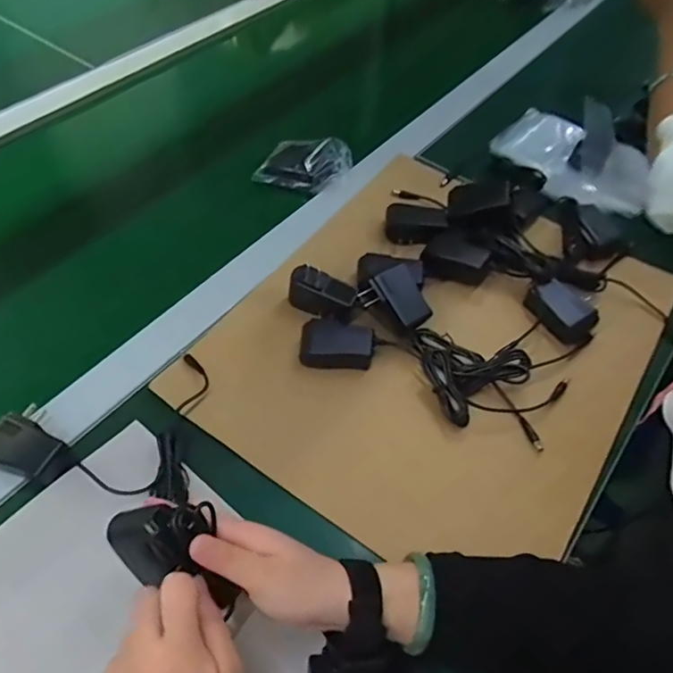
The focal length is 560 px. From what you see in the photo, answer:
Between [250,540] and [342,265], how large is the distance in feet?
1.193

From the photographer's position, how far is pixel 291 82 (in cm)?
146.9

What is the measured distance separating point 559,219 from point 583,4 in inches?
28.67

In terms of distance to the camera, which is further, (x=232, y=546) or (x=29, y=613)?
(x=29, y=613)

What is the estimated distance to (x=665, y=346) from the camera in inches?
24.96

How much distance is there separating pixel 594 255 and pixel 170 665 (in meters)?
0.621

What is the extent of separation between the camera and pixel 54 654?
39.4 centimetres

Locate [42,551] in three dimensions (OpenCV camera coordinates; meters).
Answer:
(-0.230, 0.168, 0.424)

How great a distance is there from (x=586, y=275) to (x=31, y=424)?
59.4 centimetres

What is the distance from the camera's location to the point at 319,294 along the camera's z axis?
0.578m

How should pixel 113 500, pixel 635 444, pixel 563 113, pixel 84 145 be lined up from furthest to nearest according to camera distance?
pixel 563 113
pixel 84 145
pixel 635 444
pixel 113 500

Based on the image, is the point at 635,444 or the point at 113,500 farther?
the point at 635,444

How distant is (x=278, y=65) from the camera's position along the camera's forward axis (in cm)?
131.1

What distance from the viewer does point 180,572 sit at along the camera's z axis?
344 mm

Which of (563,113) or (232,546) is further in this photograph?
(563,113)

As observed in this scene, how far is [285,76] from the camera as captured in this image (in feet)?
4.652

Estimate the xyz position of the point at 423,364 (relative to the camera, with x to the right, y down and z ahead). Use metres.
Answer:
(0.086, 0.028, 0.558)

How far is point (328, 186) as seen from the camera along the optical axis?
744 mm

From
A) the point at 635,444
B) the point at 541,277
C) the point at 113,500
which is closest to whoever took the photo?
the point at 113,500

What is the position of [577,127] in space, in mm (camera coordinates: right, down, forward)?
(338, -294, 815)

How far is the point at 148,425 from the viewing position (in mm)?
514

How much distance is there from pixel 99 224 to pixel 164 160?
132 mm

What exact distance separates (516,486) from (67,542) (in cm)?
44.1
